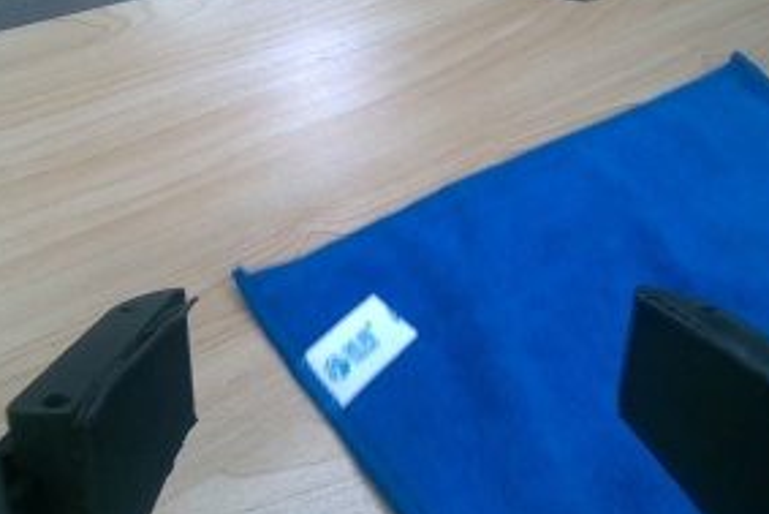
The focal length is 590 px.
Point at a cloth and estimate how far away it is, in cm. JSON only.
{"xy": [650, 248], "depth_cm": 23.1}
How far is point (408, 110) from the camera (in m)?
0.268
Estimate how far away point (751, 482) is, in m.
0.072
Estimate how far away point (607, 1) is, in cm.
34.8
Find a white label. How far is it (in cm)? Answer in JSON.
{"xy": [360, 352], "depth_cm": 19.2}
